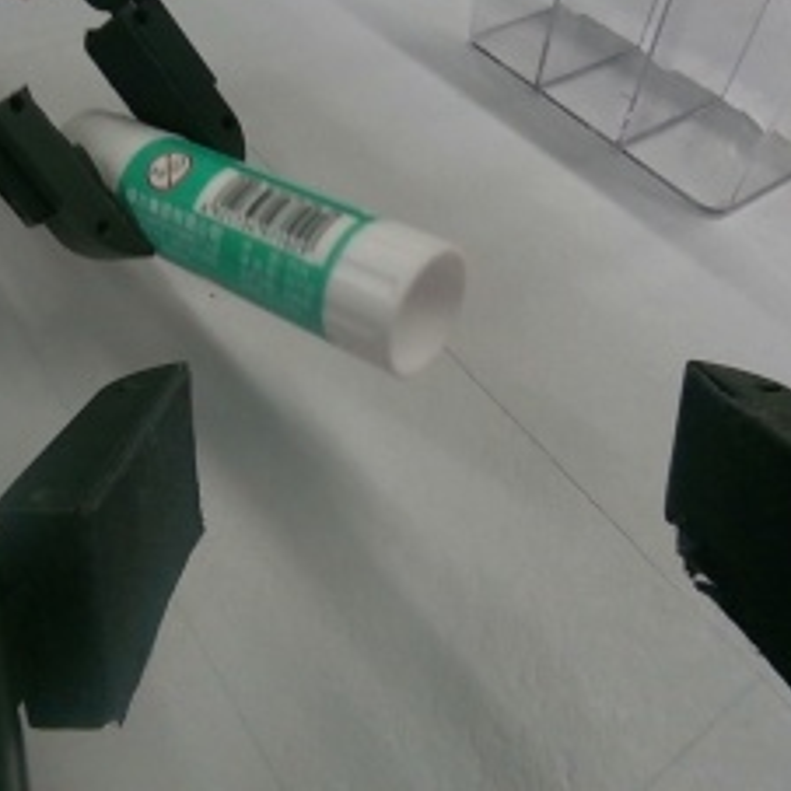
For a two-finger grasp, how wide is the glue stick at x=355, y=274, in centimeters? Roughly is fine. 2 centimeters.
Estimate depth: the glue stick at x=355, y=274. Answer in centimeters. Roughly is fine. 13 centimeters.
